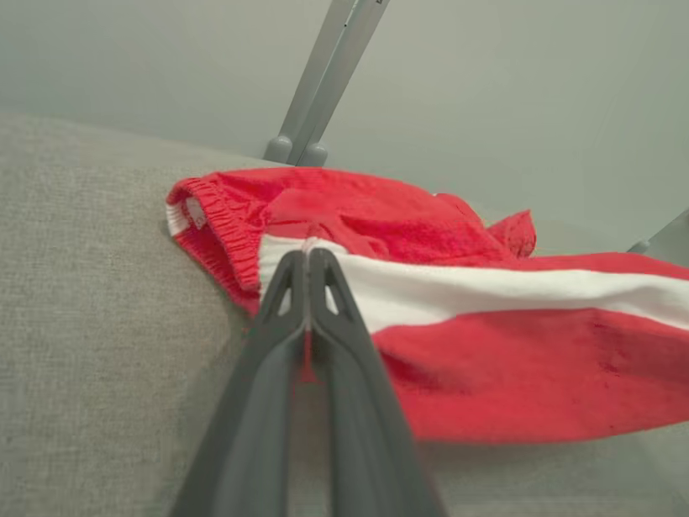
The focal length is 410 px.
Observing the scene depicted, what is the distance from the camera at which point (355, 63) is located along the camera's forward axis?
59.8 centimetres

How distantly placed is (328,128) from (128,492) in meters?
0.61

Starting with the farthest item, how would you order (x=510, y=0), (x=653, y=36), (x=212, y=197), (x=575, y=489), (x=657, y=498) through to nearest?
(x=653, y=36), (x=510, y=0), (x=657, y=498), (x=575, y=489), (x=212, y=197)

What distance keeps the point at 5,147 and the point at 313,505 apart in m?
0.26

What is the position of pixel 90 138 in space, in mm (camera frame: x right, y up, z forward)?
(-181, 86, 269)

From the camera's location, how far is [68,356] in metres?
0.16

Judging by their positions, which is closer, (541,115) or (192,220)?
(192,220)

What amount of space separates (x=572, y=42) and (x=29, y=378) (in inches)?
32.55

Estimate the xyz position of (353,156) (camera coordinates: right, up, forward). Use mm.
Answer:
(15, 180, 725)

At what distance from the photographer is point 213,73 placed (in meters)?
0.54

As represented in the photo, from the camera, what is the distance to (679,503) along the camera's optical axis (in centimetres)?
28.4

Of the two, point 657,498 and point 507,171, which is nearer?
point 657,498

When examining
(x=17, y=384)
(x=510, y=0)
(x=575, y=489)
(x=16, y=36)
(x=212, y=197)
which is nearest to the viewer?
(x=17, y=384)

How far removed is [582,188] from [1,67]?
1.10 metres

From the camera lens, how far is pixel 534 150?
84.5 cm

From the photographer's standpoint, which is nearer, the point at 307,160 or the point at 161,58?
the point at 161,58

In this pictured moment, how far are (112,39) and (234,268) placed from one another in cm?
43.9

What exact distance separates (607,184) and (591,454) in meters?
0.90

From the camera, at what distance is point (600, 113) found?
2.695 feet

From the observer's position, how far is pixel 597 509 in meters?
0.24

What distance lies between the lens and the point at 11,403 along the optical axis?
13.9 cm

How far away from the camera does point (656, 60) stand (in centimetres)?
76.2

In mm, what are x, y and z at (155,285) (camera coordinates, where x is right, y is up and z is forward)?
(-97, -14, 202)
